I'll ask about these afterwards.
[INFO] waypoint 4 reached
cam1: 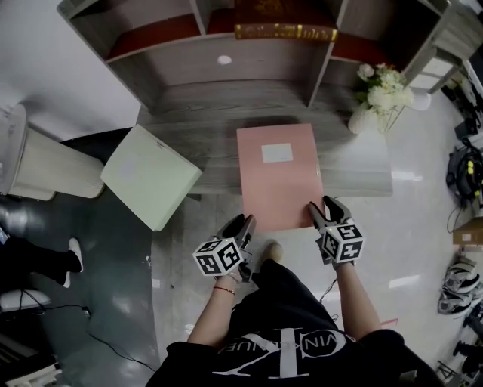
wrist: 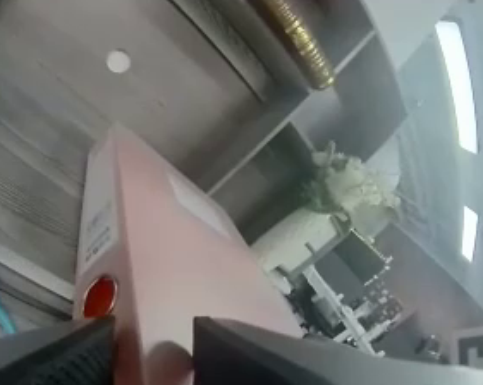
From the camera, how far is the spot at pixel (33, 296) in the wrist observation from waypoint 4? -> 46.0 cm
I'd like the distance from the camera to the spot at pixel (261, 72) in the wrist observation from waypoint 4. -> 57.9 cm
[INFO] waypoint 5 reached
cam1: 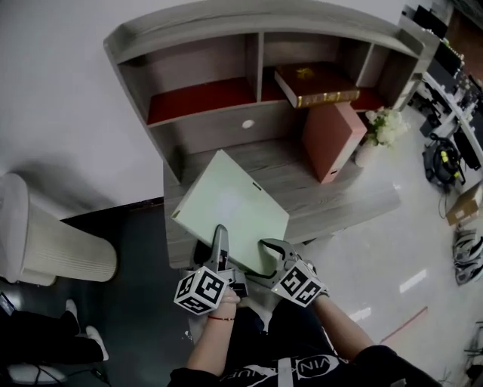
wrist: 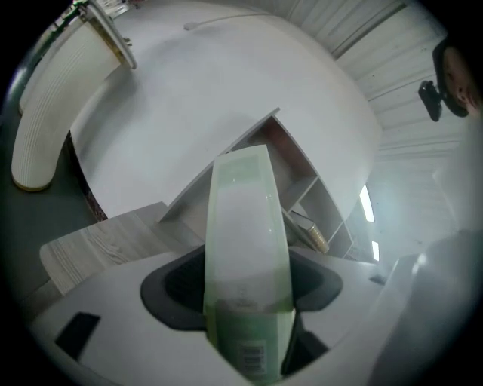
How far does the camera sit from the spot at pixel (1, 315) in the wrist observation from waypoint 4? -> 35.0 cm
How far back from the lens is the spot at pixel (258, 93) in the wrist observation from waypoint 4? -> 60.2 cm
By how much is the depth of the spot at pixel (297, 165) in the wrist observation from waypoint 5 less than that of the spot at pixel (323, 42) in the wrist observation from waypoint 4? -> 12.5 cm
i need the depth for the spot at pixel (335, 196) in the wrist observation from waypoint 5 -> 62.0 cm
